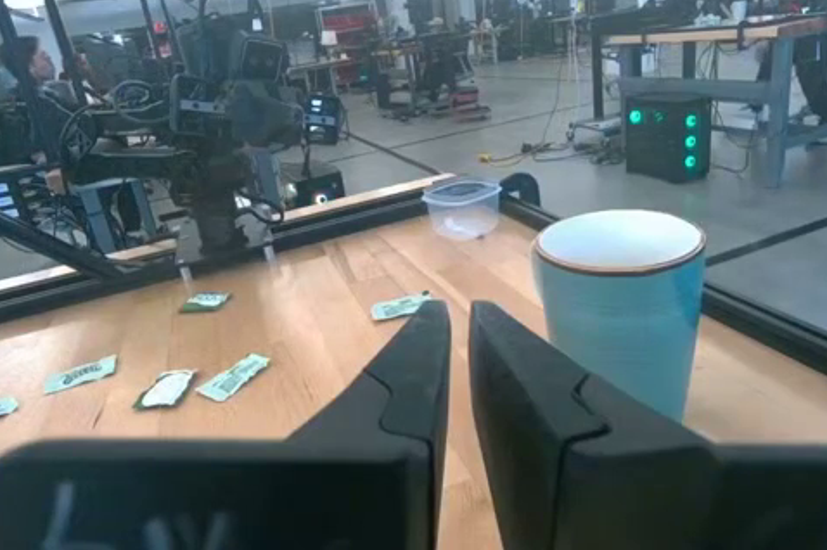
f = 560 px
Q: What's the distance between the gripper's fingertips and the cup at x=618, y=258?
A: ~22.5 centimetres
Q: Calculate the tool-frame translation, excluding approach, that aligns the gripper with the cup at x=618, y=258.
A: right: 10.8 centimetres, down: 6.1 centimetres
